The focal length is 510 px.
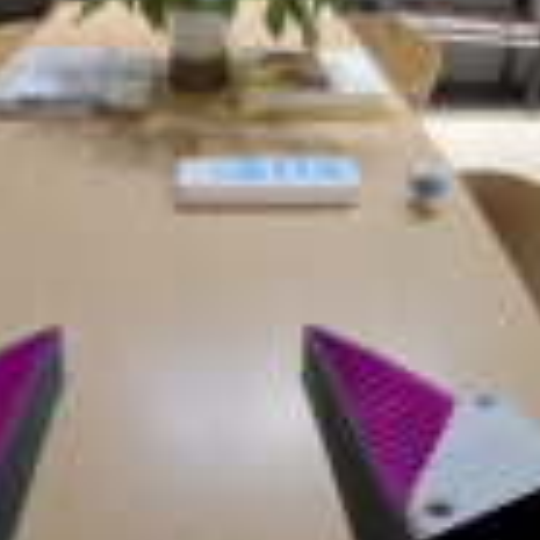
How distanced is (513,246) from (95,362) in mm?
560

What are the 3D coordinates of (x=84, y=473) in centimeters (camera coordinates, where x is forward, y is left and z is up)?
(32.3, 12.0, -15.1)

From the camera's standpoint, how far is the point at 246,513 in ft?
1.046

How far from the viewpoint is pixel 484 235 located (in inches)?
20.81

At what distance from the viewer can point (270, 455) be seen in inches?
13.86

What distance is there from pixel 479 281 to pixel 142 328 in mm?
322

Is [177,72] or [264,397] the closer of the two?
[264,397]

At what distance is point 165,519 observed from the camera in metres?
0.308

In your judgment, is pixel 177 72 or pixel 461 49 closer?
pixel 177 72

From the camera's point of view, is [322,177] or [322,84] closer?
[322,177]

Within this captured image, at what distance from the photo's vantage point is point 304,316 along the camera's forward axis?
443mm

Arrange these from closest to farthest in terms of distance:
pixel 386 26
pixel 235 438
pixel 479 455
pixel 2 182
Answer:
pixel 479 455 < pixel 235 438 < pixel 2 182 < pixel 386 26

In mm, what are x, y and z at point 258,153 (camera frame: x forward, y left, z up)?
(615, 13, 142)

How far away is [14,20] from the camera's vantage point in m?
1.908

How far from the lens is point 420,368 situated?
0.410 meters

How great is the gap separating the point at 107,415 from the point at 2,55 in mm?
947

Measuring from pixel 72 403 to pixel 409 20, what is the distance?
2034 millimetres

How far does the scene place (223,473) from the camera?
33.8 centimetres

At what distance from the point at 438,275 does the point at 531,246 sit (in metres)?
0.257

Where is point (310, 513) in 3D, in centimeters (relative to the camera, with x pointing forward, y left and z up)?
(32.1, -3.5, -17.2)

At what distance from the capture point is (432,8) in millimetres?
2057

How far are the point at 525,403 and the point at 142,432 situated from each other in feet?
1.013

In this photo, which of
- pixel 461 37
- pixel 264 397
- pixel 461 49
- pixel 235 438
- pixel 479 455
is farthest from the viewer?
pixel 461 49
